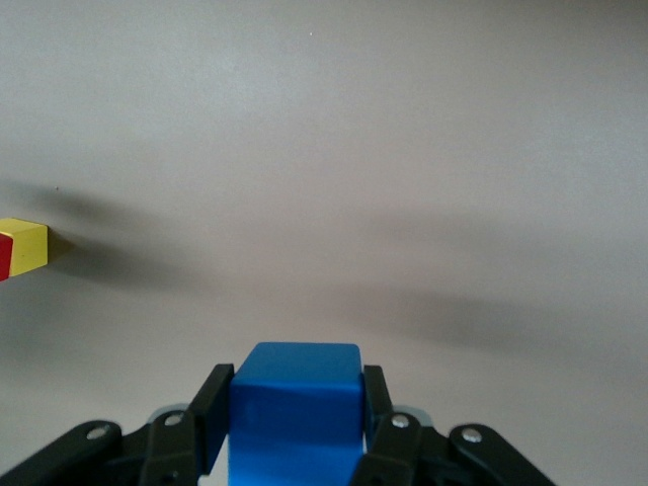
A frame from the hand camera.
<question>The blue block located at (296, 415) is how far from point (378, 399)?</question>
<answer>Point (378, 399) and the blue block located at (296, 415) sit about 3.1 cm from each other.</answer>
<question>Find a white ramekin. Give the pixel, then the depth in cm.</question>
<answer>I can't see the white ramekin here.</answer>
